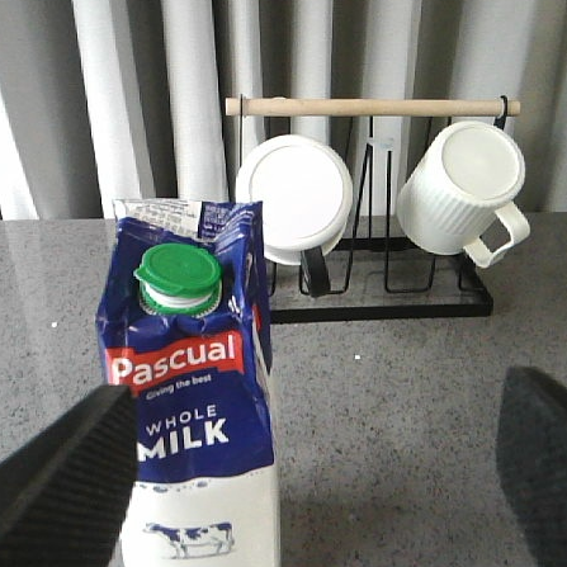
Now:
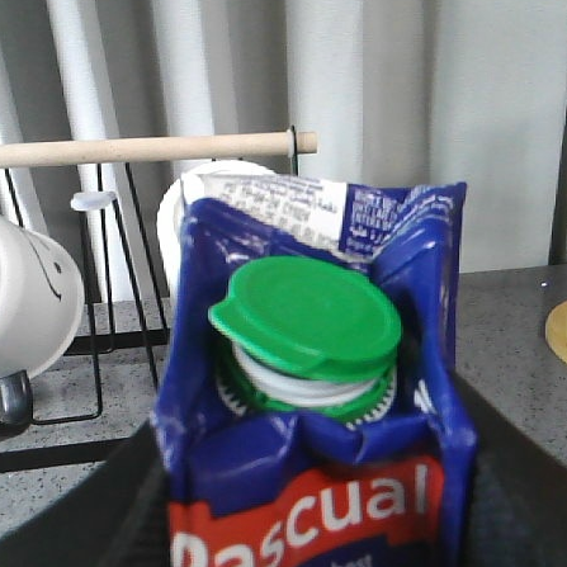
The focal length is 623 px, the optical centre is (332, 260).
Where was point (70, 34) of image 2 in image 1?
[312, 10]
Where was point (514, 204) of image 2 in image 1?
out of view
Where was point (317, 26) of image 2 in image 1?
[497, 12]
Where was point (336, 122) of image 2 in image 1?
[498, 87]
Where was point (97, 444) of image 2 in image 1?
[351, 310]
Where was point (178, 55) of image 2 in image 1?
[388, 29]
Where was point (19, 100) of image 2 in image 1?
[261, 57]
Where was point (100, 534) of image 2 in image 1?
on the gripper
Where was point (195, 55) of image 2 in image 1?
[402, 30]
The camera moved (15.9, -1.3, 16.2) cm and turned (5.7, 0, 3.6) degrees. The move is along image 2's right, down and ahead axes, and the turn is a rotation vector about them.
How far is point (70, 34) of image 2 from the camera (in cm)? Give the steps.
In image 1: (312, 10)
Lens distortion: small
With the camera's turn undone = (312, 10) rotated by (-5.7, 0, -3.6) degrees = (299, 81)
Shift in x = 299 - 70 = 229 px
Pixels from centre = 299 - 332 = -33 px
Depth = (focal length * move right - pixels from centre * move ahead) / shift = (623 * 15.9 - (-33) * 16.2) / 229 = (9905.7 - (-534.6)) / 229 = 10440.3 / 229 = 45.6 cm
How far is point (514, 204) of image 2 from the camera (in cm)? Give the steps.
In image 1: out of view, so can't triangulate
Depth by eye: about 56.5 cm
